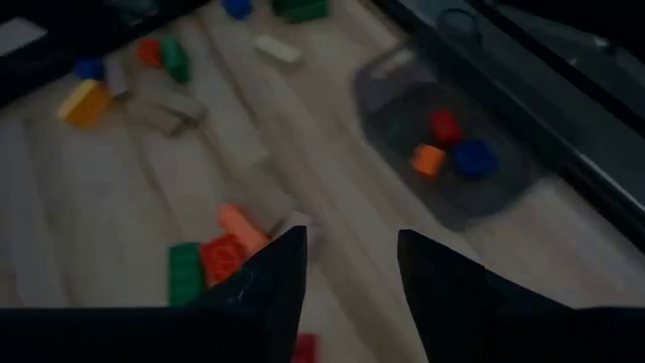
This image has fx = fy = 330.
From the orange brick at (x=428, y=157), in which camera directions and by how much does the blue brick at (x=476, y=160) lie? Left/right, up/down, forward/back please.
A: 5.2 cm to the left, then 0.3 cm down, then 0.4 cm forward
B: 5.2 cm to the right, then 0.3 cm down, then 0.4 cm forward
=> B
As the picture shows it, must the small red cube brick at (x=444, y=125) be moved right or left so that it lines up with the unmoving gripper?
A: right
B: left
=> B
